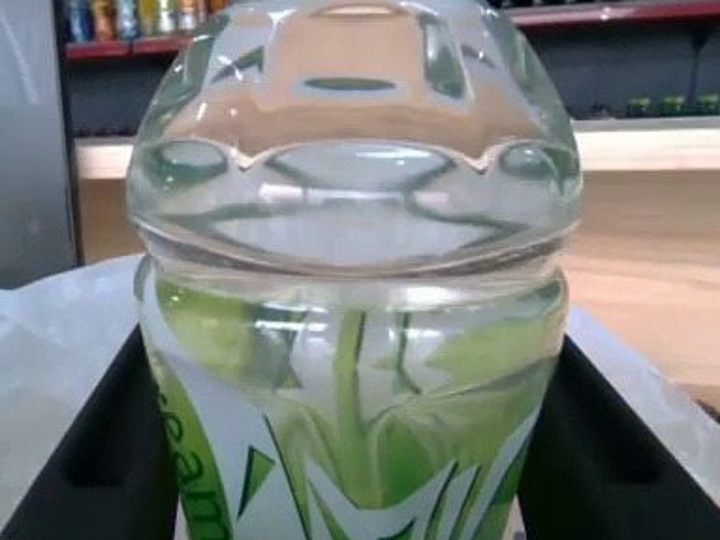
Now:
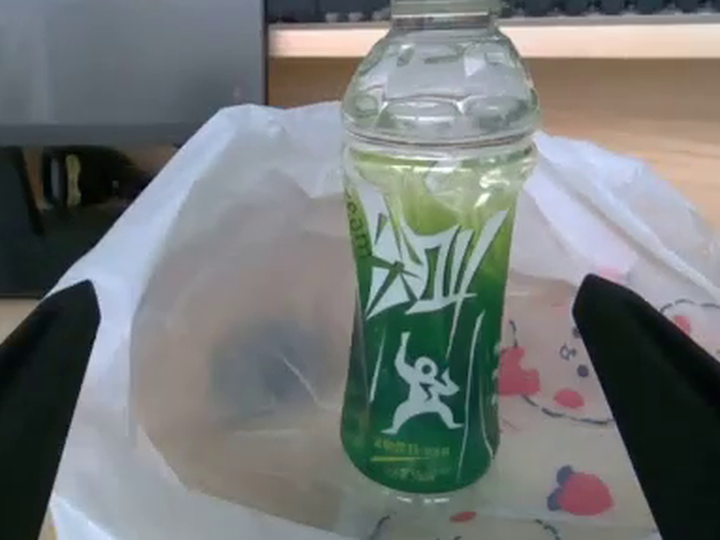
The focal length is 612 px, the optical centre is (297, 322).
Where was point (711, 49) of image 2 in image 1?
[612, 160]
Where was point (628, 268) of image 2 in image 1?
hidden
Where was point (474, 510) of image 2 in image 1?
out of view
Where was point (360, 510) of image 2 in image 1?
out of view
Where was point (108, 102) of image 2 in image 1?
out of view
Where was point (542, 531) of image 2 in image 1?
out of view
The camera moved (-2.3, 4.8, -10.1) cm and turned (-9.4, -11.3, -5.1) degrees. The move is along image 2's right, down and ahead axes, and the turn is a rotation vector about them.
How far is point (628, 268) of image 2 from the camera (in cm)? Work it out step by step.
Match in image 1: hidden, so can't triangulate
Depth by eye ≈ 29.3 cm
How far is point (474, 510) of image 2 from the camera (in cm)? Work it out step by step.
Match in image 1: out of view, so can't triangulate
Depth by eye ≈ 24.8 cm
